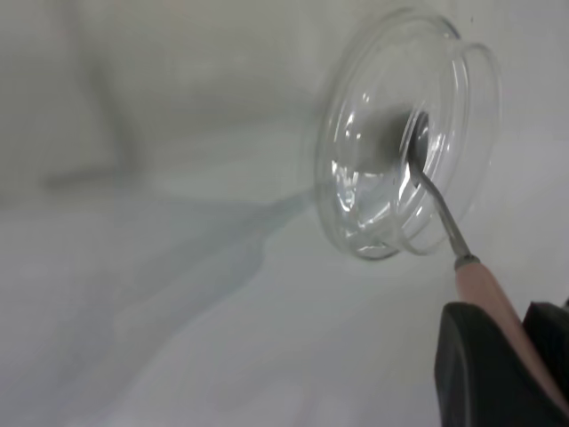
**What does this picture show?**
A dark gripper holds a pink-handled metal utensil with its tip in a clear dish on a pale surface.

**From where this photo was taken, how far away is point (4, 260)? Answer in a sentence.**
Seen from the camera, point (4, 260) lies at a depth of 11.1 centimetres.

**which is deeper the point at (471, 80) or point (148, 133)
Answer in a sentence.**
Of the point at (471, 80) and point (148, 133), the more distant from the viewpoint is the point at (471, 80).

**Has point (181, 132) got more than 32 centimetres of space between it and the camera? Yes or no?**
No.

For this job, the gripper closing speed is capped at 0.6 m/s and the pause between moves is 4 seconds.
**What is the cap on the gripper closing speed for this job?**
The gripper closing speed is capped at 0.6 m/s.

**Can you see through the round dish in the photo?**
Yes, it's clear.

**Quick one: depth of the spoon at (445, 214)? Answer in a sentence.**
In this image, the depth of the spoon at (445, 214) is roughly 26.2 centimetres.

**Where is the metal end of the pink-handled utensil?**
It is in the clear round dish.

